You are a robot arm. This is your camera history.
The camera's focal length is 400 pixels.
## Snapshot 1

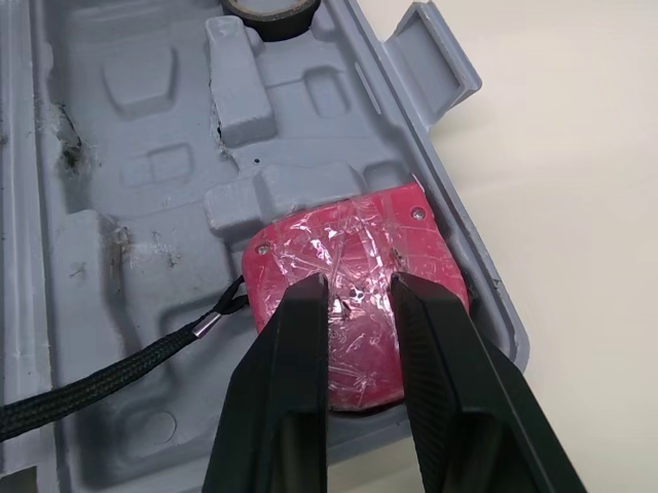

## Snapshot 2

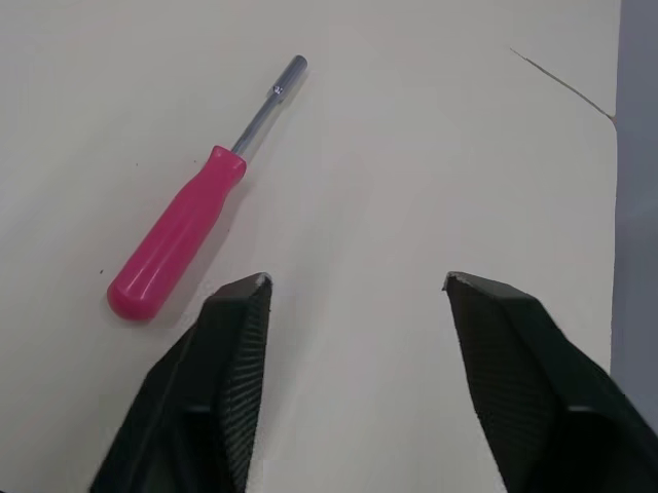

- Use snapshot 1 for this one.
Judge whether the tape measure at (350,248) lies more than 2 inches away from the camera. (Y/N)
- Y.
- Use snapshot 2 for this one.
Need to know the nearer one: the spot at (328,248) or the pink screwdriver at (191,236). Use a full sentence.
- When the spot at (328,248) and the pink screwdriver at (191,236) are compared by distance to the camera, the closer is the pink screwdriver at (191,236).
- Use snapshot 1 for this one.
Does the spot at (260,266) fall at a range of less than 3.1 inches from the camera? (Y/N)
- N.
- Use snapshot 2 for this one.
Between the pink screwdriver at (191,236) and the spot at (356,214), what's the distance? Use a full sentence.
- The straight-line distance between the pink screwdriver at (191,236) and the spot at (356,214) is 3.4 inches.
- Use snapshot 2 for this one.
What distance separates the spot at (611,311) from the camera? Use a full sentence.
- From the look of it, the spot at (611,311) is 10.7 inches from the camera.
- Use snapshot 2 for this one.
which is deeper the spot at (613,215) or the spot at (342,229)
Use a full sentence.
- Checking the spot at (613,215) against the spot at (342,229), the farther from the camera turns out to be the spot at (613,215).
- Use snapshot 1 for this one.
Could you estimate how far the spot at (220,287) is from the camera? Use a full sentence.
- The camera sees the spot at (220,287) at a depth of 4.7 inches.
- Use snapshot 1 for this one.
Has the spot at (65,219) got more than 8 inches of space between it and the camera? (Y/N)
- N.
